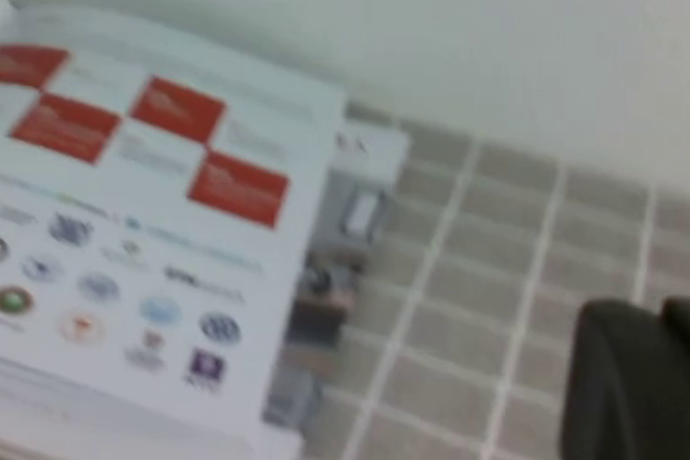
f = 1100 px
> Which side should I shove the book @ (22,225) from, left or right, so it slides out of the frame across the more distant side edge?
Left
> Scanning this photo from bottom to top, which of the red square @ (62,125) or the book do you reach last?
The red square
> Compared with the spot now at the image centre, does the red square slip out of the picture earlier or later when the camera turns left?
Later
